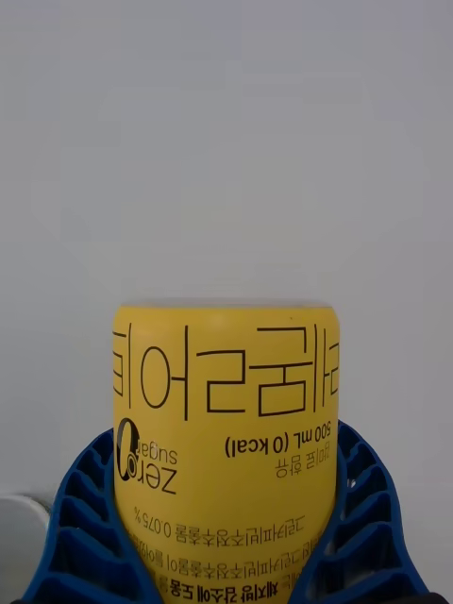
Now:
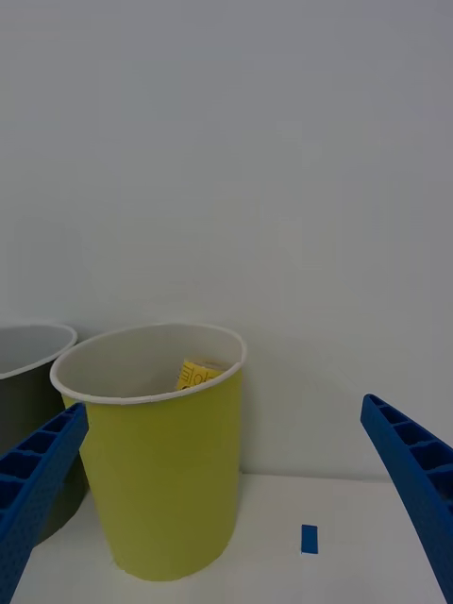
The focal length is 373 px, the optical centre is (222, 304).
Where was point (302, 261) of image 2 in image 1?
[406, 416]
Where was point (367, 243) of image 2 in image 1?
out of view
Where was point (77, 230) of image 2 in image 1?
[40, 382]
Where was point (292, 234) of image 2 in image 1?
[392, 380]
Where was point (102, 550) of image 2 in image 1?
out of view
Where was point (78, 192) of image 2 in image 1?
[33, 329]
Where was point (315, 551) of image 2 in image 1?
out of view
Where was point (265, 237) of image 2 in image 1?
[349, 385]
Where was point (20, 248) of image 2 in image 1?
out of view
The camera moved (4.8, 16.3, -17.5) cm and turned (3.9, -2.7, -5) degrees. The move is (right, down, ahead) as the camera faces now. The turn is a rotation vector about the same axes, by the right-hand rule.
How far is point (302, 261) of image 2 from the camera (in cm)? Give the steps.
Match in image 1: (406, 416)
Lens distortion: small
Without the rotation = (406, 416) rotated by (-3.9, 2.7, 5) degrees = (421, 465)
Shift in y = 465 - 261 = 204 px
Pixels from centre = 465 - 304 = 161 px
Depth = (focal length * move down - pixels from centre * move ahead) / shift = (373 * 16.3 - 161 * (-17.5)) / 204 = (6079.9 - (-2817.5)) / 204 = 8897.4 / 204 = 43.6 cm
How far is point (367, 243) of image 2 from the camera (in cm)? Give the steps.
Match in image 1: out of view, so can't triangulate
Estimated depth: about 41.7 cm
